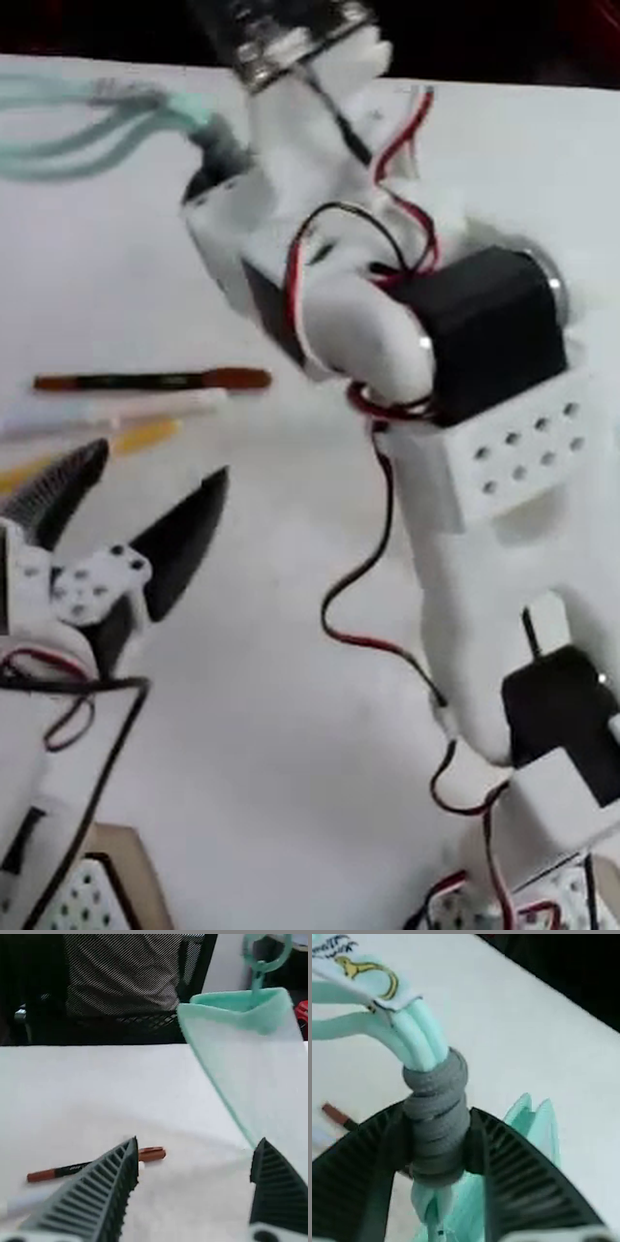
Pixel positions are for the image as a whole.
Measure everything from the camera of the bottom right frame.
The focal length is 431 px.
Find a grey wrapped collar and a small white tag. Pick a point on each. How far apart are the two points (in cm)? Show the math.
Grey wrapped collar: at (441, 1080), depth ≈ 11.6 cm
Small white tag: at (343, 964), depth ≈ 10.7 cm
Gap across the image ≈ 3.8 cm
Depth gap = 11.6 − 10.7 = 0.9 cm
Total distance = √(gap across the image² + depth gap²) = √(3.8² + 0.9²) = 3.9 cm
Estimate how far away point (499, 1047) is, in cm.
45.9
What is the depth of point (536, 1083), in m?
0.44
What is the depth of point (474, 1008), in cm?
48.1
